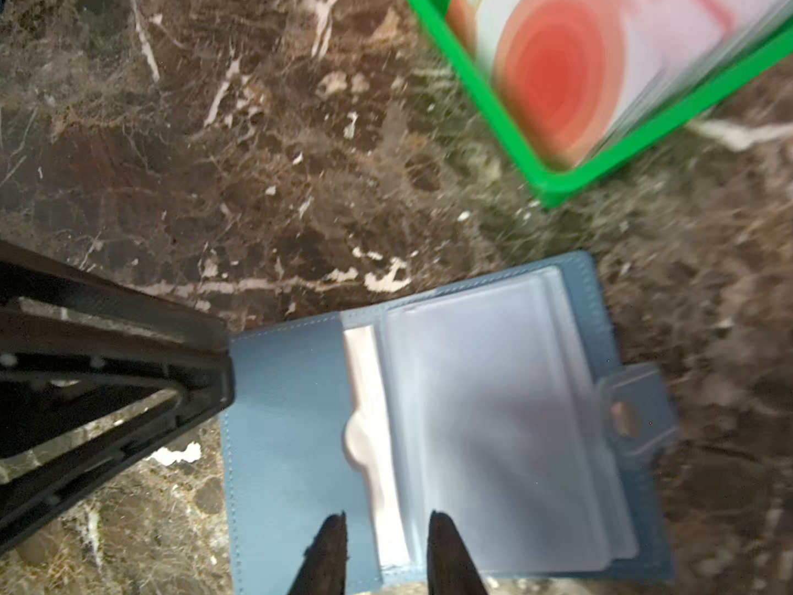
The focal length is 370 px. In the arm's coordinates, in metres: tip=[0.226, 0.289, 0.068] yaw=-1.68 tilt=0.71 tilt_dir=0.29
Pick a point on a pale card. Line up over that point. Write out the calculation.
Pale card: pixel (499, 420)
Where the gripper would land: (429, 483)
Gap right in the picture ≈ 0.027 m
Gap up in the picture ≈ 0.023 m
Picture right, in the arm's axes = (cos(yaw), sin(yaw)) = (cos(-1.68), sin(-1.68)) = (-0.109, -0.994)
Picture up, in the arm's axes = (-sin(yaw), cos(yaw)) = (0.994, -0.109)
Move = gap right × picture right + gap up × picture up = 0.027 × (-0.109, -0.994) + 0.023 × (0.994, -0.109) = (0.020, -0.029) m
New position = tip + move = (0.226, 0.289) + (0.020, -0.029) = (0.246, 0.260) m
Distance to move = √(0.020² + (-0.029)²) = 0.035 m
Lined up before moving (within 0.02 m)? 0.035 ≥ 0.02, so no
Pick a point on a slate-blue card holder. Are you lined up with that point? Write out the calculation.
Slate-blue card holder: pixel (461, 415)
Where the gripper would land: (429, 483)
Gap right in the picture ≈ 0.012 m
Gap up in the picture ≈ 0.024 m
Picture right, in the arm's axes = (cos(yaw), sin(yaw)) = (cos(-1.68), sin(-1.68)) = (-0.109, -0.994)
Picture up, in the arm's axes = (-sin(yaw), cos(yaw)) = (0.994, -0.109)
Move = gap right × picture right + gap up × picture up = 0.012 × (-0.109, -0.994) + 0.024 × (0.994, -0.109) = (0.023, -0.015) m
New position = tip + move = (0.226, 0.289) + (0.023, -0.015) = (0.249, 0.274) m
Distance to move = √(0.023² + (-0.015)²) = 0.027 m
Lined up (within 0.02 m)? 0.027 ≥ 0.02, so no
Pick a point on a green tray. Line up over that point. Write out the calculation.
Green tray: pixel (590, 173)
Where the gripper would land: (429, 483)
Gap right in the picture ≈ 0.057 m
Gap up in the picture ≈ 0.093 m
Picture right, in the arm's axes = (cos(yaw), sin(yaw)) = (cos(-1.68), sin(-1.68)) = (-0.109, -0.994)
Picture up, in the arm's axes = (-sin(yaw), cos(yaw)) = (0.994, -0.109)
Move = gap right × picture right + gap up × picture up = 0.057 × (-0.109, -0.994) + 0.093 × (0.994, -0.109) = (0.086, -0.067) m
New position = tip + move = (0.226, 0.289) + (0.086, -0.067) = (0.312, 0.222) m
Distance to move = √(0.086² + (-0.067)²) = 0.109 m
Lined up before moving (within 0.02 m)? 0.109 ≥ 0.02, so no
